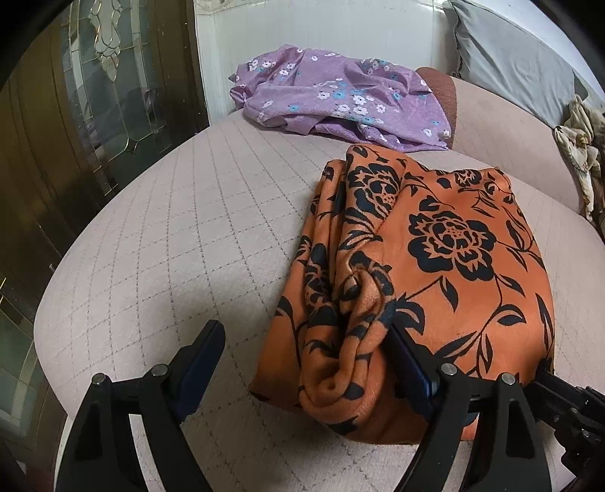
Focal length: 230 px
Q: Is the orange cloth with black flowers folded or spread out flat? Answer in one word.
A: Folded
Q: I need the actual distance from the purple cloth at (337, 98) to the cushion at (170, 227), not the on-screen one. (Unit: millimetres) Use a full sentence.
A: Between the purple cloth at (337, 98) and the cushion at (170, 227), the distance is 348 millimeters.
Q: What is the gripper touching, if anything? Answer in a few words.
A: An orange cloth with black flowers
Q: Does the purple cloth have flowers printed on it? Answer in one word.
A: Yes
